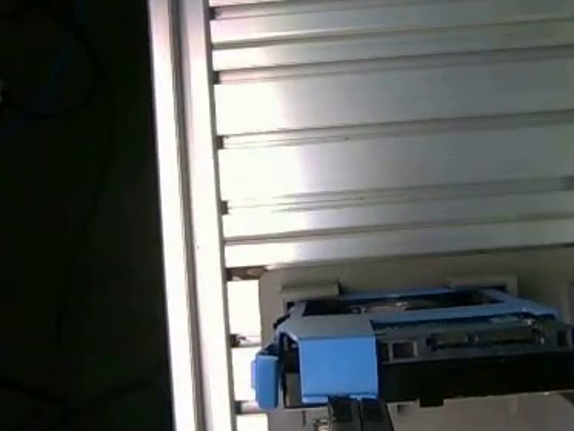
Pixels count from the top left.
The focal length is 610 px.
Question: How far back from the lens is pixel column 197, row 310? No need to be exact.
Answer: Approx. 15 inches

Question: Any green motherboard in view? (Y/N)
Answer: N

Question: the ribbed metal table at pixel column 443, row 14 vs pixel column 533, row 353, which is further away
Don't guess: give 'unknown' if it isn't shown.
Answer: The ribbed metal table at pixel column 443, row 14

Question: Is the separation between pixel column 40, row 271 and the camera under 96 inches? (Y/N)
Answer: Y

